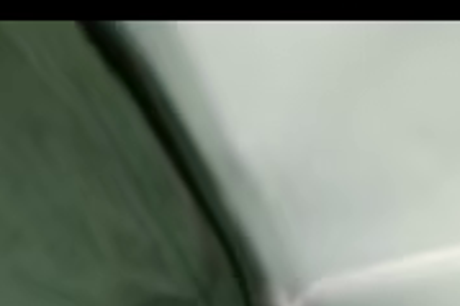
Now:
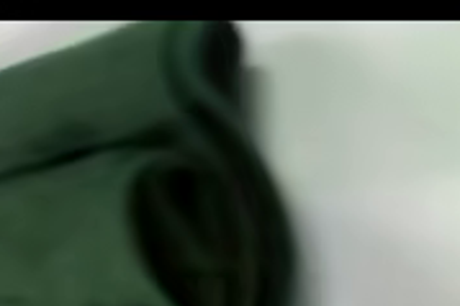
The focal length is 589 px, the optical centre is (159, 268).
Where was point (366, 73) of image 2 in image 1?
out of view
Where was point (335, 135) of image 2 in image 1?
out of view
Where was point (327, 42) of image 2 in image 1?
out of view
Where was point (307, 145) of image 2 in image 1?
out of view
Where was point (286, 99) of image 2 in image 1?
out of view
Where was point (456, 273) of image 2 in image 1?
out of view
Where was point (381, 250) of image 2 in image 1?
out of view
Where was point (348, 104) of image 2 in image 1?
out of view
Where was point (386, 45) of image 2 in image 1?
out of view
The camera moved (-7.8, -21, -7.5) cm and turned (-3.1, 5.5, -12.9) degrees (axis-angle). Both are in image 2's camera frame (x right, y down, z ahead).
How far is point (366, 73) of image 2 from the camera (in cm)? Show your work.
In image 1: out of view, so can't triangulate
Estimated depth ≈ 11.4 cm
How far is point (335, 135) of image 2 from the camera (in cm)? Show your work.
In image 1: out of view, so can't triangulate
Estimated depth ≈ 12.4 cm
